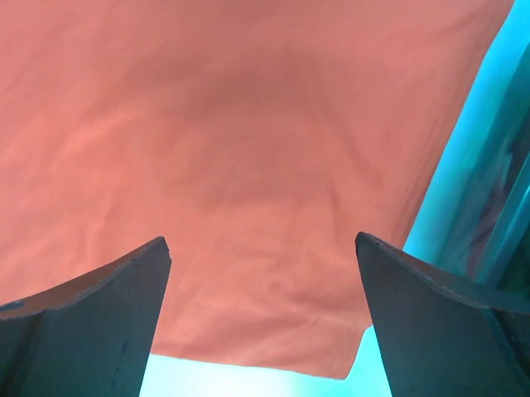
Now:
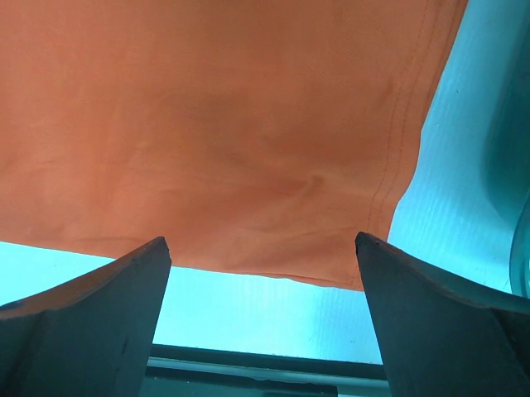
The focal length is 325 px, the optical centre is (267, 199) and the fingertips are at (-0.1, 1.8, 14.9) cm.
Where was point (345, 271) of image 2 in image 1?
[330, 368]
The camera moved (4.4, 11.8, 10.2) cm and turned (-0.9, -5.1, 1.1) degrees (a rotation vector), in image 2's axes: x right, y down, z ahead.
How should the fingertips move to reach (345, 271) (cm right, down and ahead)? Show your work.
In image 1: (330, 368)
Lens distortion: small
Without the rotation = (330, 368) rotated by (0.9, 5.1, -1.1) degrees = (363, 364)
Disparity in y = 364 - 271 = 93 px
Pixels from centre = 364 - 199 = 165 px
Depth = (focal length * move down - pixels from centre * move ahead) / disparity = (325 * 11.8 - 165 * 10.2) / 93 = (3835 - 1683) / 93 = 2152 / 93 = 23.1 cm
Right of the camera = (x - centre x) * depth / focal length = (345 - 267) * 23.1 / 325 = 5.5 cm
Down from the camera = (y - centre y) * depth / focal length = (271 - 199) * 23.1 / 325 = 5.1 cm
Offset = (right, down, depth) - fingertips = (5.5, 5.1, 23.1) - (-0.1, 1.8, 14.9) = (5.6, 3.3, 8.2) cm
Between the fingers? no
